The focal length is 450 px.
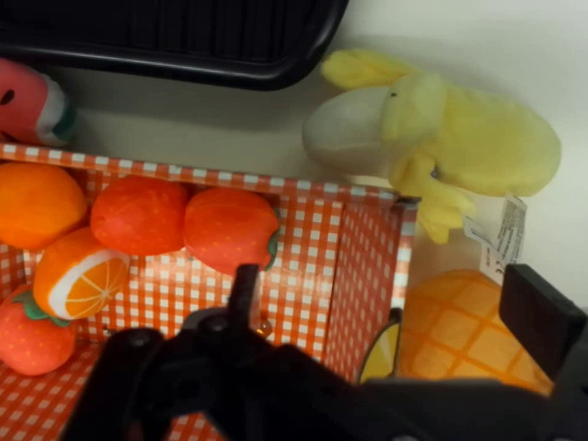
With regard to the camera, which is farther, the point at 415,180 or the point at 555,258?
the point at 555,258

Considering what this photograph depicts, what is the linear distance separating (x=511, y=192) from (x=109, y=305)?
0.263m

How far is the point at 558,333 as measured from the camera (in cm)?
12.6

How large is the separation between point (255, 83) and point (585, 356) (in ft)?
0.649

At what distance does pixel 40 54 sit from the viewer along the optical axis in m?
0.259

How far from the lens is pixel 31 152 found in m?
0.186

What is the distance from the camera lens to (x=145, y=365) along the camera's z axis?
3.87 inches

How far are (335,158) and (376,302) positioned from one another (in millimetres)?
76

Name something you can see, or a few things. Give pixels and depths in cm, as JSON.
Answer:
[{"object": "toy pineapple", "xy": [461, 325], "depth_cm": 21.2}]

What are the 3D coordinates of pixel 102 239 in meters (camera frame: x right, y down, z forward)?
(-0.105, 0.010, 0.245)

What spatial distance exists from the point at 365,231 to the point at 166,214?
0.107 m

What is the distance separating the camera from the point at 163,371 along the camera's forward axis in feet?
0.349

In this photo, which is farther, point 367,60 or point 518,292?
point 367,60

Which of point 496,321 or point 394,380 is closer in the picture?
point 394,380

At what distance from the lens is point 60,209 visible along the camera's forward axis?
257 millimetres

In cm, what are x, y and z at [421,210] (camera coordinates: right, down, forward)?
(6.3, -0.5, 22.2)

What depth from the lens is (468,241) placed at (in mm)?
268

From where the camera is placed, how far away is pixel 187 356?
0.111 m
